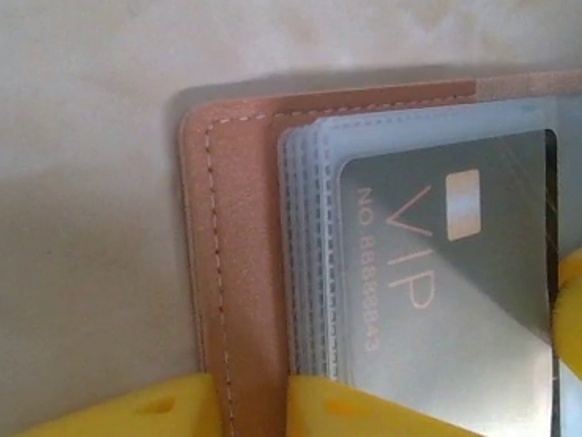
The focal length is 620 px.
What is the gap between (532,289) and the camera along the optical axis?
0.404 feet

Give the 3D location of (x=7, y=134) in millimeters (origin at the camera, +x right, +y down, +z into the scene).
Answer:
(-35, -10, 74)

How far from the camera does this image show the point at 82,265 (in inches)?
3.23

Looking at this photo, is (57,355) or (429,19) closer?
(57,355)

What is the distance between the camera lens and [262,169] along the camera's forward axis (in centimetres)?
9.2

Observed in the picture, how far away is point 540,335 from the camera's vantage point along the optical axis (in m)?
0.126

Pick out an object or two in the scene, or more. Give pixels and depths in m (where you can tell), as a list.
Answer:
- clear sleeve (309, 253)
- grey vip card (443, 284): 0.108 m
- card holder (223, 253): 0.091 m

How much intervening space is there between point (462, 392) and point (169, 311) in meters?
0.056

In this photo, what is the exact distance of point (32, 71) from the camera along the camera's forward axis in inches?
2.96

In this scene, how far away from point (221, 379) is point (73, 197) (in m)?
0.035

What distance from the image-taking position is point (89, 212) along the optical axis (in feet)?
0.268

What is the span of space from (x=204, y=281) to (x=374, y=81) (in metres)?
0.046

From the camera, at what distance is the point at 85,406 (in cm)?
8.4

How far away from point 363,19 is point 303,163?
31 millimetres

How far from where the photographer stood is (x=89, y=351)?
0.084 meters

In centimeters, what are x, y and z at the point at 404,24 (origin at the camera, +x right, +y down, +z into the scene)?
(2.0, -3.4, 11.0)

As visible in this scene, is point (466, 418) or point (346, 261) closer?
point (346, 261)
